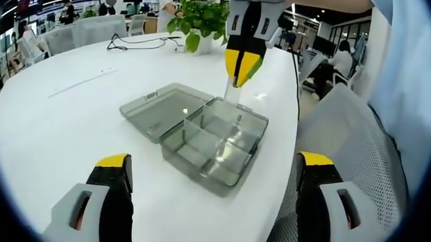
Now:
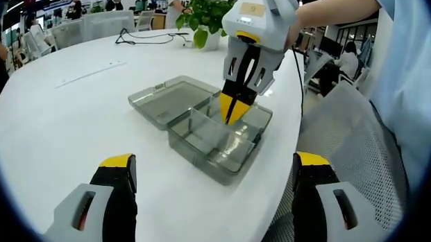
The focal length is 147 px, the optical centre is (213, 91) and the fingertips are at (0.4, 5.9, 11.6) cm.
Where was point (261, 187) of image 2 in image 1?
[259, 198]
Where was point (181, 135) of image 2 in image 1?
[173, 148]
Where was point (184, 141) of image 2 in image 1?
[177, 154]
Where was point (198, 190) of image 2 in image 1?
[195, 203]
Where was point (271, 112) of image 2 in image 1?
[266, 119]
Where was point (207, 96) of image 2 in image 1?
[201, 104]
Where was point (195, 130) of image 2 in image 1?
[189, 140]
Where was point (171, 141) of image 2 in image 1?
[165, 153]
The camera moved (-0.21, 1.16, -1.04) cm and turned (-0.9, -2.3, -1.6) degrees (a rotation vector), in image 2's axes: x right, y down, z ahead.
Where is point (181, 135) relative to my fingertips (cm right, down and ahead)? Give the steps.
In image 1: (173, 148)
Lens distortion: small
Corrected for the turn = (173, 148) rotated by (0.9, 2.3, 1.6) degrees = (178, 144)
Disparity in y = 144 - 135 = 9 px, too small to triangulate
Depth: about 23.0 cm
Right of the camera: about -5.2 cm
Down from the camera: about 7.3 cm
Offset = (right, down, depth) - fingertips = (-5.2, 7.3, 23.0) - (0.4, 5.9, 11.6) = (-5.6, 1.4, 11.4) cm
Between the fingers? no
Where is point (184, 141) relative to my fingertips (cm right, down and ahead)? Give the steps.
In image 1: (177, 154)
Lens distortion: too large to triangulate
Depth: about 17.5 cm
Right of the camera: about -3.6 cm
Down from the camera: about 6.3 cm
Offset = (right, down, depth) - fingertips = (-3.6, 6.3, 17.5) - (0.4, 5.9, 11.6) = (-4.0, 0.4, 5.9) cm
Between the fingers? no
